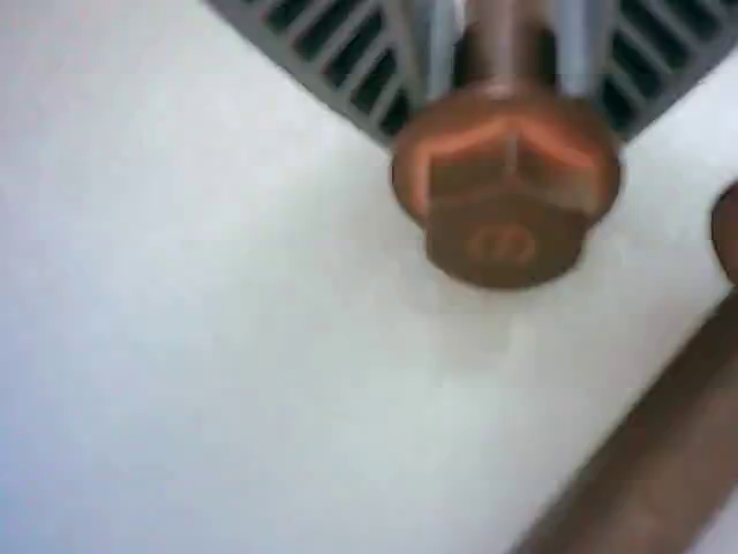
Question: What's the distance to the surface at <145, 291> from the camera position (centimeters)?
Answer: 14.9

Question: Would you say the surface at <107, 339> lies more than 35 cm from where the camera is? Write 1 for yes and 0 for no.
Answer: 0

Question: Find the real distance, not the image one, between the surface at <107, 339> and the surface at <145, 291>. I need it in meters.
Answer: 0.023

